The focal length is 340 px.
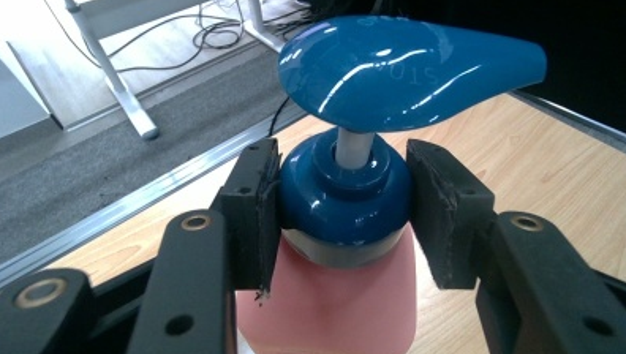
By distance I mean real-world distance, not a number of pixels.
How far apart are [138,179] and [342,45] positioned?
1350 millimetres

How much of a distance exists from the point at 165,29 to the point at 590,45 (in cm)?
192.9

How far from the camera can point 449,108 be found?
62 millimetres

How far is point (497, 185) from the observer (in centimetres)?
38.5

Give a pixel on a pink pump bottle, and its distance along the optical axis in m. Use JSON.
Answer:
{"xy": [334, 297], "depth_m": 0.096}

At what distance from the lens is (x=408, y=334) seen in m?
0.110

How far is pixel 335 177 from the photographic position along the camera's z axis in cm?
8.0

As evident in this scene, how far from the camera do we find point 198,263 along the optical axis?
0.061 metres

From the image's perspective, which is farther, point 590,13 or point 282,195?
point 590,13

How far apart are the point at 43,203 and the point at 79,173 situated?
5.86 inches

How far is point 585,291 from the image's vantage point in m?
0.053

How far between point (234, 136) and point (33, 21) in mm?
1640

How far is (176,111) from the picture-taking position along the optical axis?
1469 mm

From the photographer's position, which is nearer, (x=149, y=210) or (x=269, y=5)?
(x=149, y=210)

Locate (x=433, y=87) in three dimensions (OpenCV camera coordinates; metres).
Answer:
(0.021, -0.016, 0.060)

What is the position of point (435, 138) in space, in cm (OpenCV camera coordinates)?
(15.8, -5.0, 43.6)

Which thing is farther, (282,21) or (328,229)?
(282,21)

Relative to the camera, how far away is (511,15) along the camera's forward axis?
1128mm
